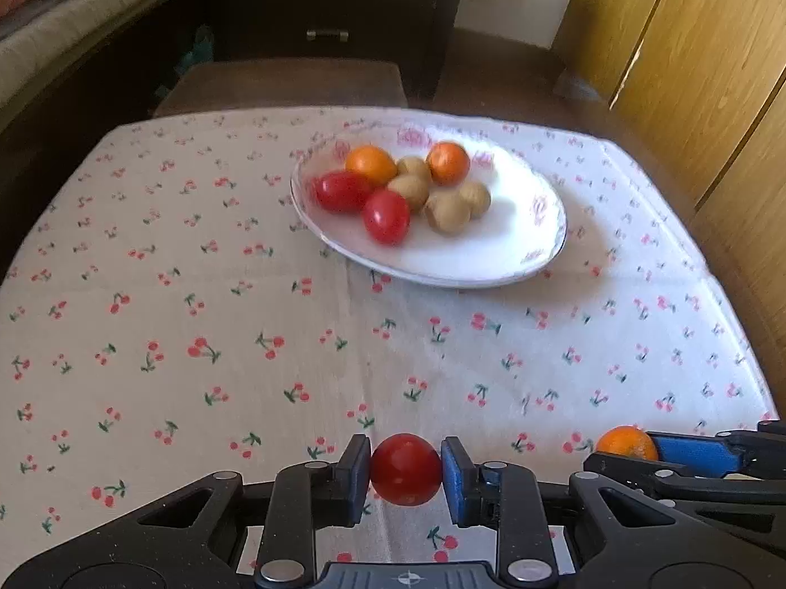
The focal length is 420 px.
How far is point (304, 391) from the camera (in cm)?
20.3
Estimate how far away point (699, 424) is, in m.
0.230
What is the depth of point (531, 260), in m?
0.246
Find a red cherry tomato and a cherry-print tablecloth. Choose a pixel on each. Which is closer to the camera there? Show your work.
Red cherry tomato: pixel (406, 468), depth ≈ 13.4 cm
Cherry-print tablecloth: pixel (242, 330), depth ≈ 21.4 cm
Comparison: 13.4 < 21.4
Closer: red cherry tomato
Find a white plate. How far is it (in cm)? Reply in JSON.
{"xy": [500, 252], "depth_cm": 27.0}
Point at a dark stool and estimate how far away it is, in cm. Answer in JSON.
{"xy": [287, 87], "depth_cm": 38.4}
